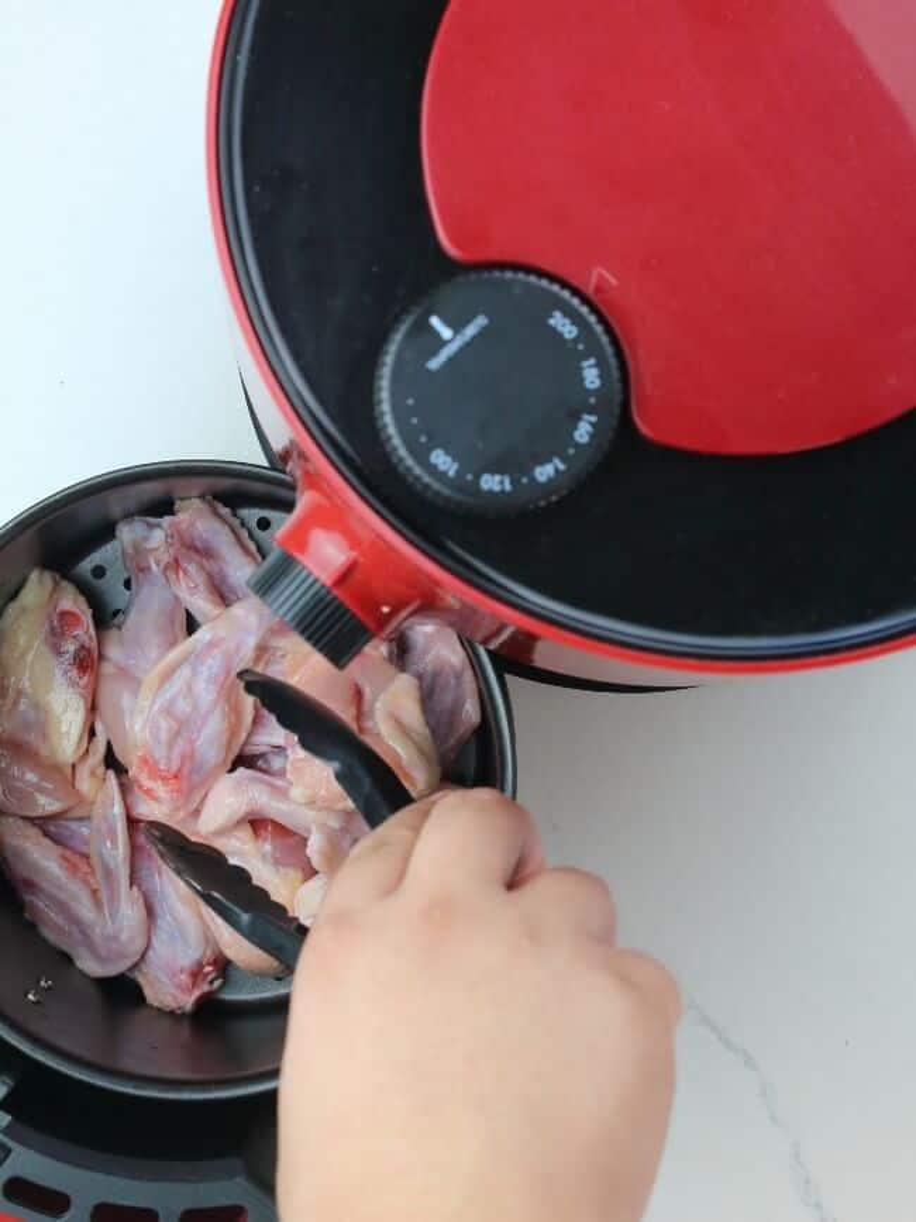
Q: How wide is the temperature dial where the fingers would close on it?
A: roughly 2.2 inches
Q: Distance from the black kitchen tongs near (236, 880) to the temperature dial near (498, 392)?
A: roughly 6.9 inches
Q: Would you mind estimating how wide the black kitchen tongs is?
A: roughly 2.3 inches
